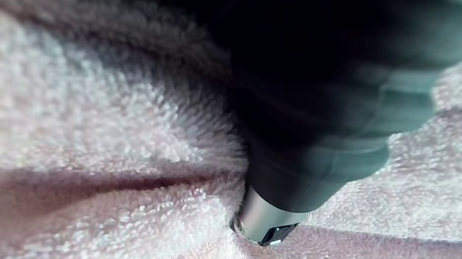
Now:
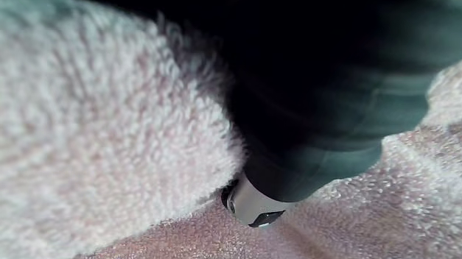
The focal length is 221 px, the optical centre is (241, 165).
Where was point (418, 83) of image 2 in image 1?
on the gripper
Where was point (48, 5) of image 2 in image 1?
out of view
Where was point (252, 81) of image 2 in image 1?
on the gripper
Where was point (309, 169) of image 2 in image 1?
on the gripper
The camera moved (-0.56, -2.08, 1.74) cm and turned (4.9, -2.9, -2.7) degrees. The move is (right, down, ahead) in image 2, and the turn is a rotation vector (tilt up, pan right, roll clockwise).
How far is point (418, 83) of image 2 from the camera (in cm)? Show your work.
Same point in image 1: it moves with the camera, so can't triangulate
Estimated depth ≈ 5.1 cm
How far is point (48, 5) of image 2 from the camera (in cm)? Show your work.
Same point in image 1: out of view, so can't triangulate
Estimated depth ≈ 4.4 cm
